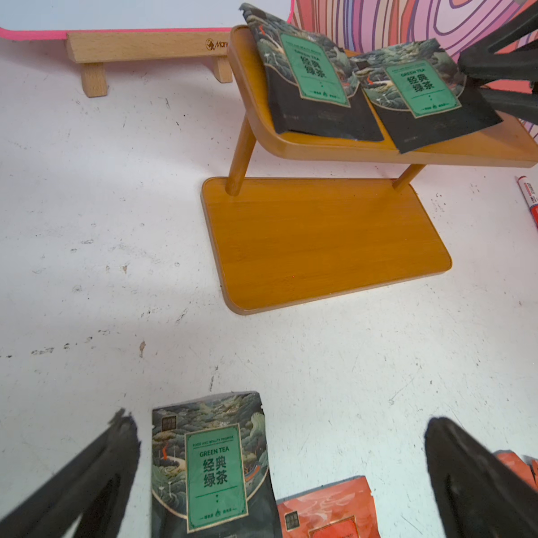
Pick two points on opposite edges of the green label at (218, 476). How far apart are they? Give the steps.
Physical span ≈ 3.7 cm
Endpoints: (186, 480), (243, 474)
Span in the image = √((243 - 186)² + (480 - 474)²) = 57 px
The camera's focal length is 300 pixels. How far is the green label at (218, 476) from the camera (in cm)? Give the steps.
Distance = focal length · physical span / span in the image = 300 · 3.7 / 57 = 19.5 cm
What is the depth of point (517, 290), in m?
0.421
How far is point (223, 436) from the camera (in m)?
0.211
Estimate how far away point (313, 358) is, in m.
0.265
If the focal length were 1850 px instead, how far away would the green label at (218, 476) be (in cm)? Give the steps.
Distance = focal length · physical span / span in the image = 1850 · 3.7 / 57 = 120.1 cm
